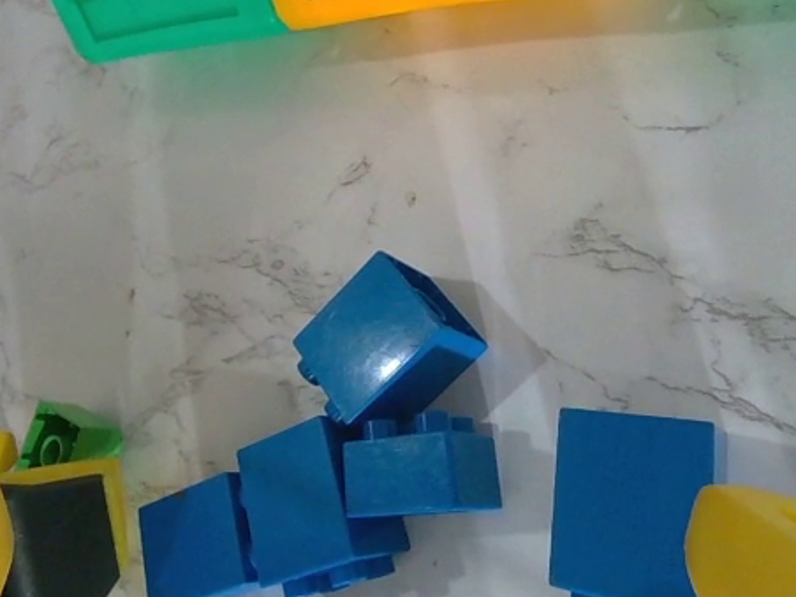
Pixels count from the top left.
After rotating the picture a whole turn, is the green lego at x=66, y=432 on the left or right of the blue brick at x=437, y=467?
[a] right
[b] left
b
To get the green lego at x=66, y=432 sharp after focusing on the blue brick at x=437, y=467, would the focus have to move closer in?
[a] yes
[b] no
b
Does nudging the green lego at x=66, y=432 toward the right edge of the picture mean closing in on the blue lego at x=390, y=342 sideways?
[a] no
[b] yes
b
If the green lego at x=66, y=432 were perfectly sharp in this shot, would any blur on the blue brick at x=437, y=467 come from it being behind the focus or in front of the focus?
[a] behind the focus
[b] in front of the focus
b
